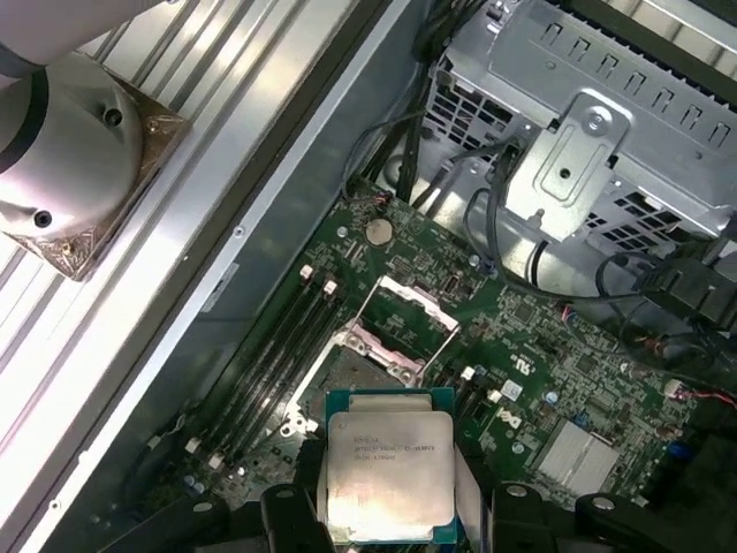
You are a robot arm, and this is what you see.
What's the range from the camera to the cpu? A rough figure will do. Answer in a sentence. The distance between the camera and the cpu comes out to 15 centimetres.
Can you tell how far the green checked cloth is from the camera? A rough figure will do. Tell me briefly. I don't see a green checked cloth.
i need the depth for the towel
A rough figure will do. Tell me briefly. I can't find the towel in this picture.
